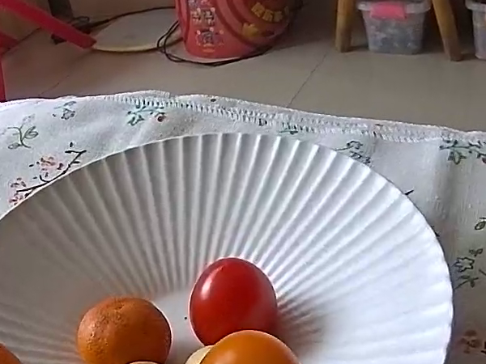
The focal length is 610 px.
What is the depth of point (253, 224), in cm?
27.1
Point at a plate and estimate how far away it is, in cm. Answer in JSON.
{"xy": [354, 260], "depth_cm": 23.8}
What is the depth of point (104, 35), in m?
1.409
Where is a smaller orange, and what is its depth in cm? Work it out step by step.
Pixel: (124, 330)
Edges: (77, 346), (168, 323)
Size in the image = √((168 - 77)² + (346 - 323)²) = 94 px
Real size ≈ 3.6 cm
Distance from the camera = focal length · real size / size in the image = 610 · 3.6 / 94 = 23.4 cm
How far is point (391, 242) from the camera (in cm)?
23.1
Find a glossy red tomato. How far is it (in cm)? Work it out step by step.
Pixel: (232, 298)
Edges: (189, 306), (273, 291)
Size in the image = √((273 - 189)² + (306 - 291)²) = 85 px
Real size ≈ 3.2 cm
Distance from the camera = focal length · real size / size in the image = 610 · 3.2 / 85 = 23.0 cm
